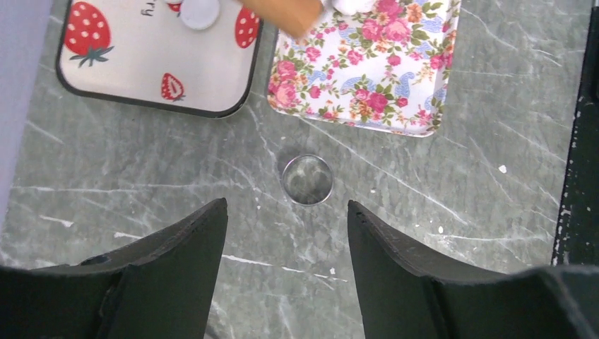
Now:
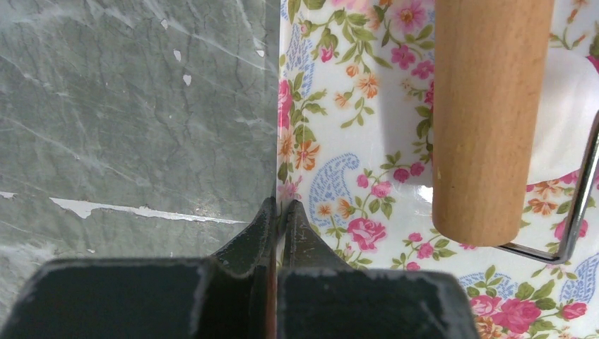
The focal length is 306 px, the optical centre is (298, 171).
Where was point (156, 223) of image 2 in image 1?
[236, 263]
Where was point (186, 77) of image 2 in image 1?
[258, 206]
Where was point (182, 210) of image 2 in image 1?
[248, 257]
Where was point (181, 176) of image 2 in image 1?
[250, 243]
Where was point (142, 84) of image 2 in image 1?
[242, 207]
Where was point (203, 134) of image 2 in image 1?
[261, 226]
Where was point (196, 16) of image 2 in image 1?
[264, 187]
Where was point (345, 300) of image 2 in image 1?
on the gripper
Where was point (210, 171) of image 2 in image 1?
[262, 241]
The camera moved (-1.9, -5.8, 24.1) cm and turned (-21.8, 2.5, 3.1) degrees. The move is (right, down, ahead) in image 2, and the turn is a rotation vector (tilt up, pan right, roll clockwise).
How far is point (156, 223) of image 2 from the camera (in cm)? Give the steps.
Same point in image 1: (236, 263)
Lens distortion: small
With the camera's turn undone = (236, 263) rotated by (21.8, -2.5, -3.1) degrees = (226, 148)
Disparity in y = 148 − 223 = -75 px
Pixels from centre = 148 − 171 = -23 px
Depth = (focal length × move down − pixels from centre × move ahead) ÷ disparity = (306 × (-5.8) − (-23) × 24.1) ÷ (-75) = (-1774.8 − (-554.3)) ÷ (-75) = -1220.5 ÷ (-75) = 16.3 cm
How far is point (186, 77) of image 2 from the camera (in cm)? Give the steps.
Same point in image 1: (258, 206)
Lens distortion: small
With the camera's turn undone = (258, 206) rotated by (21.8, -2.5, -3.1) degrees = (242, 90)
Disparity in x = 242 − 186 = 56 px
Pixels from centre = 242 − 298 = -56 px
Depth = (focal length × move right − pixels from centre × move ahead) ÷ disparity = (306 × (-1.9) − (-56) × 24.1) ÷ 56 = (-581.4 − (-1349.6)) ÷ 56 = 768.2 ÷ 56 = 13.7 cm
